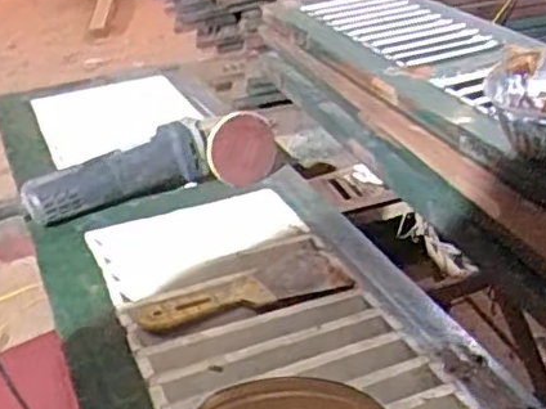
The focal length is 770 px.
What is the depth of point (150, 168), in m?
0.877
